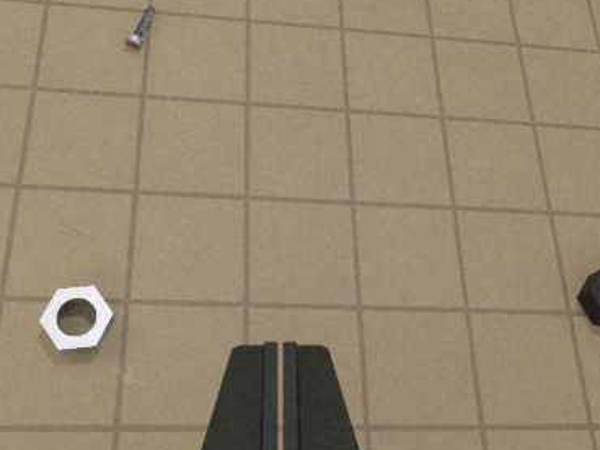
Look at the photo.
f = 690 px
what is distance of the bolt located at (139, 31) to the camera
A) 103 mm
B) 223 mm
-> B
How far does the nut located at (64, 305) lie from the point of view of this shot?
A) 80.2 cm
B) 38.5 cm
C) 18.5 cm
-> C
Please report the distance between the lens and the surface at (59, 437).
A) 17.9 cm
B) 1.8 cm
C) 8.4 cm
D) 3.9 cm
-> A
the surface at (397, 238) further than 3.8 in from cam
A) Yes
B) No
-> A
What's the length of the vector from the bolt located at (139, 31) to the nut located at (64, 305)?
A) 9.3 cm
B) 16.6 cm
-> A
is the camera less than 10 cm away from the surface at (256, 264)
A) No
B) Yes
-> A
